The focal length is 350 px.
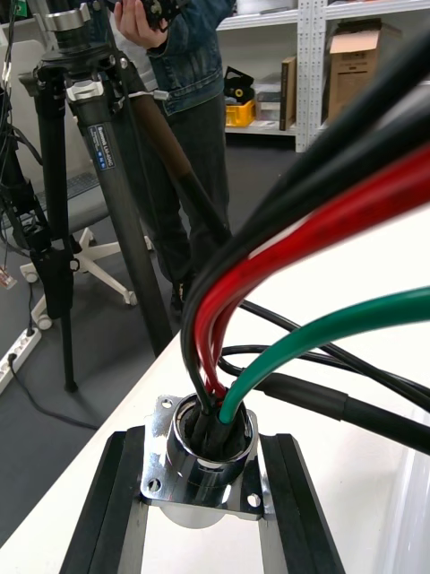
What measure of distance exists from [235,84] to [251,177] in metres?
0.82

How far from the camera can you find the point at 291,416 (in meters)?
0.33

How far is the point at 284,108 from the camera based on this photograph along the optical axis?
2.31 m

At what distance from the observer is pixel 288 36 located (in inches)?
90.30

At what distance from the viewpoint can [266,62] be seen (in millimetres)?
2462

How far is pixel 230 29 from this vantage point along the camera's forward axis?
2240 mm

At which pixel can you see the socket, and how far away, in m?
(203, 439), 0.090 m

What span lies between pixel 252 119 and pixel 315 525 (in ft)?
9.34

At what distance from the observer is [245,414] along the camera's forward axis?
96 mm

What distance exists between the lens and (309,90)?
2.18 meters

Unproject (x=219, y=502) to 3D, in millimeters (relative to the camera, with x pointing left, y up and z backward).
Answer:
(-2, -53, -85)

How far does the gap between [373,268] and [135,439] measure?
44.4cm

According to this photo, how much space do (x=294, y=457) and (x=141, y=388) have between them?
30.9cm

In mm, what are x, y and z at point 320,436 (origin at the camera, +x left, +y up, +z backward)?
(-96, -134, -311)

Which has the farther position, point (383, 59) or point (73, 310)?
point (383, 59)

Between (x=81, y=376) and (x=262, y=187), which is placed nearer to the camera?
(x=81, y=376)

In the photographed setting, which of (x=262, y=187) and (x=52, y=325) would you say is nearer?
(x=52, y=325)

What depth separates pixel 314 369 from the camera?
0.36 meters
